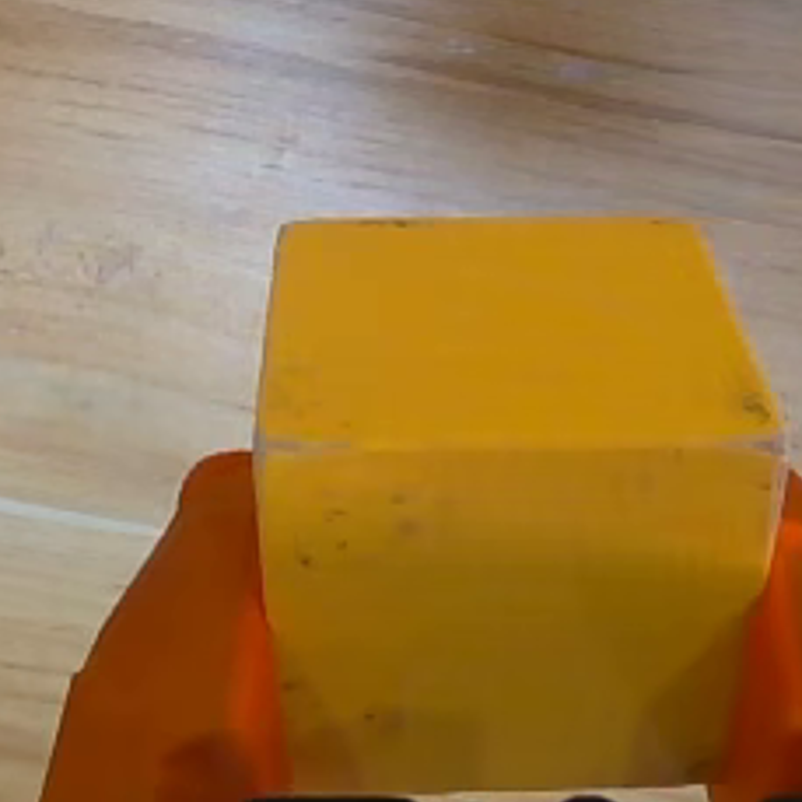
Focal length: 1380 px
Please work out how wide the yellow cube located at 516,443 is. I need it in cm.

4.4 cm

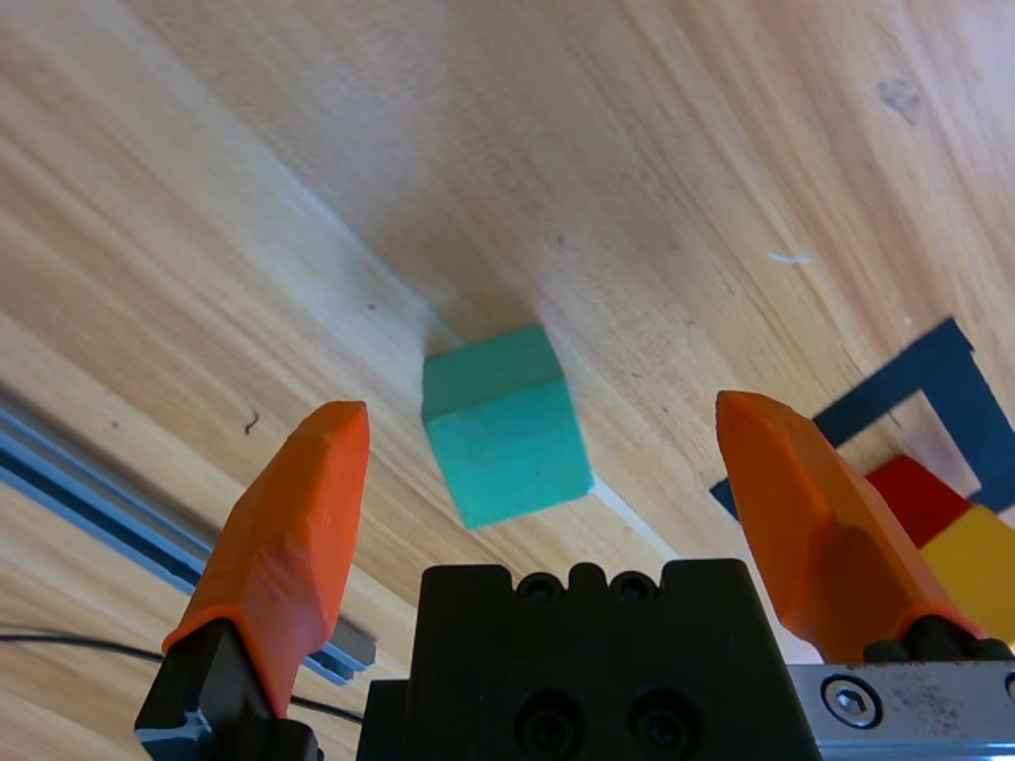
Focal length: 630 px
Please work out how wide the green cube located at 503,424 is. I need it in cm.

4.0 cm

